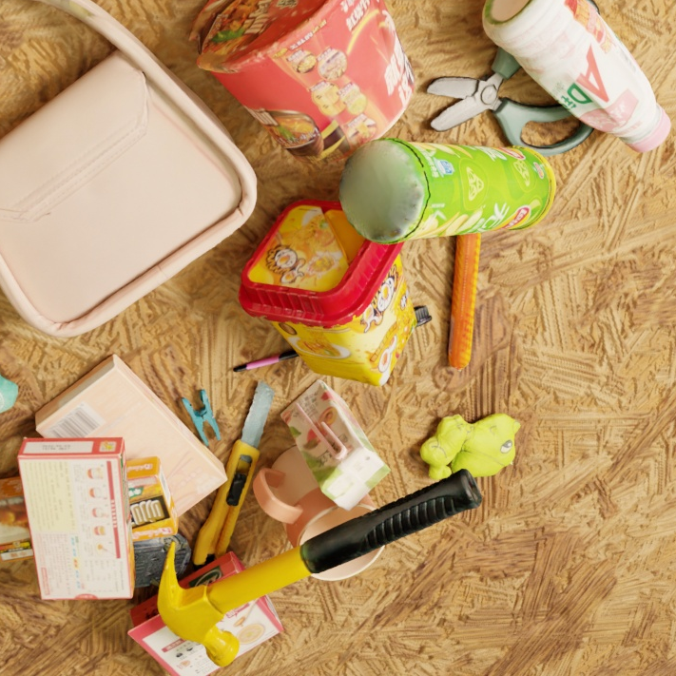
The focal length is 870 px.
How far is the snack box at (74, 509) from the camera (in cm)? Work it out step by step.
Edge pixels: (69, 438), (82, 599)
Physical size parallel to the image plane ≈ 13.0 cm
Apparent size = √((82 − 69)² + (599 − 438)²) = 162 px
Distance = focal length × physical size / apparent size = 870 × 13.0 / 162 = 69.8 cm
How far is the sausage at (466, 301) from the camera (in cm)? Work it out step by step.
Edge pixels: (468, 234), (458, 368)
Physical size parallel to the image plane ≈ 12.3 cm
Apparent size = √((468 − 458)² + (368 − 234)²) = 134 px
Distance = focal length × physical size / apparent size = 870 × 12.3 / 134 = 79.9 cm
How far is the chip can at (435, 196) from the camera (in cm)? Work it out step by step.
Edge pixels: (339, 190), (554, 190)
Physical size parallel to the image plane ≈ 16.3 cm
Apparent size = 554 − 339 = 215 px
Distance = focal length × physical size / apparent size = 870 × 16.3 / 215 = 66.0 cm
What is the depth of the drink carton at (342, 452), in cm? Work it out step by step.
Edge pixels: (300, 395), (366, 494)
Physical size parallel to the image plane ≈ 10.4 cm
Apparent size = √((366 − 300)² + (494 − 395)²) = 119 px
Distance = focal length × physical size / apparent size = 870 × 10.4 / 119 = 76.0 cm
